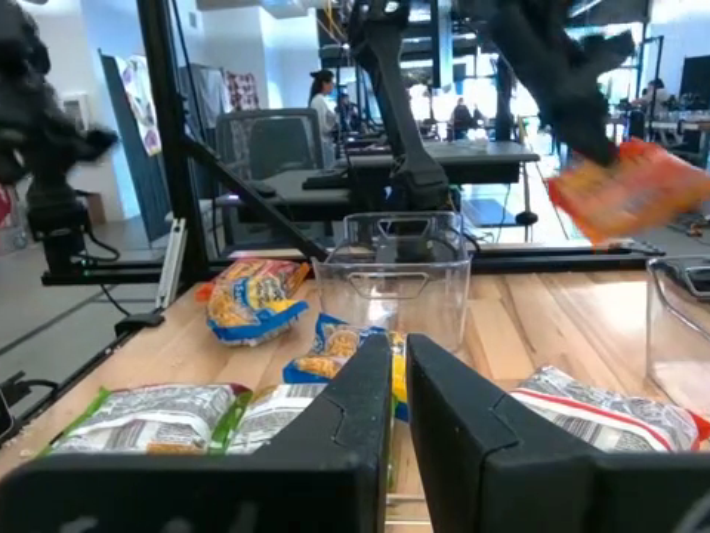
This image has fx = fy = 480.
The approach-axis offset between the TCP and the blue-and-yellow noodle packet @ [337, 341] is 30.6 centimetres.
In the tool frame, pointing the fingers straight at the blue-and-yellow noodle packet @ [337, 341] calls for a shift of 2.9 centimetres left and 16.7 centimetres down.
